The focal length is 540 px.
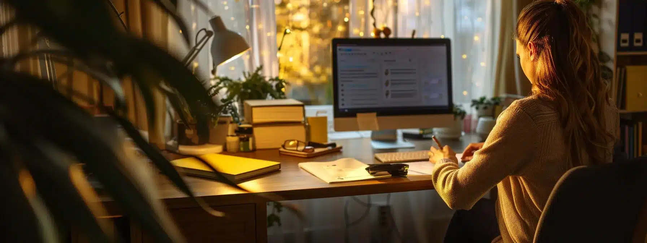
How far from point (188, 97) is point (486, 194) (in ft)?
7.73

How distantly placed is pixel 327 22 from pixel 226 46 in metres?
1.18

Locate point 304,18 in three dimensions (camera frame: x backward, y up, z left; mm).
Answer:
(-3107, 589, 108)

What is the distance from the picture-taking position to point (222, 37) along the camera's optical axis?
6.88ft

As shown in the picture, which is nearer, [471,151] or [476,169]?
[476,169]

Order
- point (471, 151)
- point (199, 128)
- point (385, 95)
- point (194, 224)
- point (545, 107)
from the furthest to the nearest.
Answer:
1. point (385, 95)
2. point (471, 151)
3. point (194, 224)
4. point (545, 107)
5. point (199, 128)

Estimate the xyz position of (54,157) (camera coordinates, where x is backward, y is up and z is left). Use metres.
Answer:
(-0.25, -0.02, 0.12)

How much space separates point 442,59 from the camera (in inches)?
88.1

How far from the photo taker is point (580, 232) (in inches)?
41.8

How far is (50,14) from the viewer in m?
0.22

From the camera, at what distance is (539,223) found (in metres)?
1.05

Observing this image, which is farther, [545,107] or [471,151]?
[471,151]

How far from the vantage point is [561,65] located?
1262 millimetres

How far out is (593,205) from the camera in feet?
3.40

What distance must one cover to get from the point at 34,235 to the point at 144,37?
0.10 metres

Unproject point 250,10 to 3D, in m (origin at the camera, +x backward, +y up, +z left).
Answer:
(-2.91, 0.59, 0.39)

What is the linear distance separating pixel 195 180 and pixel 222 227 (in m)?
0.16

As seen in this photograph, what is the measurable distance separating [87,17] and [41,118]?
0.06 meters

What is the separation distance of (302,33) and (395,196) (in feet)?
3.49

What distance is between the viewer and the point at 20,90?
25 cm

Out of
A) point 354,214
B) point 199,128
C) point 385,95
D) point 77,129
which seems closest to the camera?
point 77,129

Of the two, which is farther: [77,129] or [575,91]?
[575,91]

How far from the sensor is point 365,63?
7.11 ft
